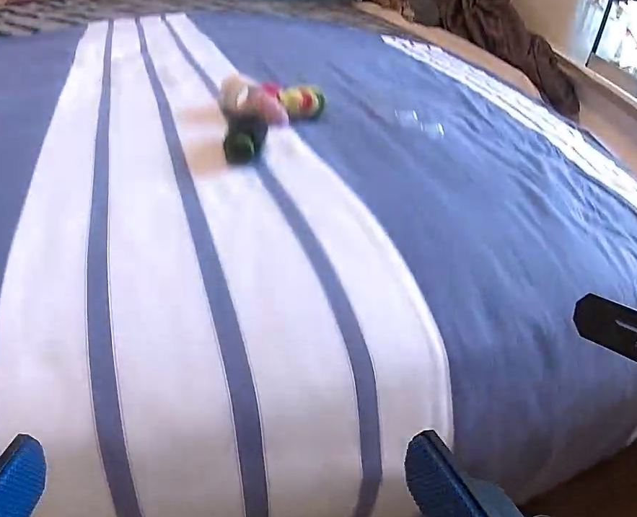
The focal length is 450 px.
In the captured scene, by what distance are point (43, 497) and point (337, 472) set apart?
125 mm

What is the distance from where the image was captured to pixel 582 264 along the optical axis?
11.81 inches

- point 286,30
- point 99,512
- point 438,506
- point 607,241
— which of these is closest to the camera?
point 438,506

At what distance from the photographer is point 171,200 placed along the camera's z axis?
24.6 cm

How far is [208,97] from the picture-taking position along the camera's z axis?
1.302ft

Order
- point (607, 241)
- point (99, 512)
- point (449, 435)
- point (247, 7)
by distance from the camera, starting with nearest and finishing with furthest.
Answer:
point (99, 512), point (449, 435), point (607, 241), point (247, 7)

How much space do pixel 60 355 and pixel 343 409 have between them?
12.0 centimetres

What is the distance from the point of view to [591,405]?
0.250 metres

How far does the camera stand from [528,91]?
3.672 ft

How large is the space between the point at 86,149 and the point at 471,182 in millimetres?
296

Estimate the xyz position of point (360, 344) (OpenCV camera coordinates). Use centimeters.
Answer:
(1.9, 3.7, 19.4)

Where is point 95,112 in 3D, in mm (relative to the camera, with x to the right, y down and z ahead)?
(-189, -136, 344)

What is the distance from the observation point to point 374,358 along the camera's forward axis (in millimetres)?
192

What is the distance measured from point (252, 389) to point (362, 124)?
30.1cm

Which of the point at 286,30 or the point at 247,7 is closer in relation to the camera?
the point at 286,30

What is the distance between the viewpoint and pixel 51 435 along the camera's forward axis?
0.135 meters

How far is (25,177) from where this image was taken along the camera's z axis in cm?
24.4

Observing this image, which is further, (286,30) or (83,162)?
(286,30)

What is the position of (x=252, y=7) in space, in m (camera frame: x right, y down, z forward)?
(-0.144, -0.685, 1.063)

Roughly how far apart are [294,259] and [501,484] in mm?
185

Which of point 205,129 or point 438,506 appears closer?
point 438,506

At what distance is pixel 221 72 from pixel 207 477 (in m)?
0.440

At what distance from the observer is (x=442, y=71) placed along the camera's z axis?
2.664 feet
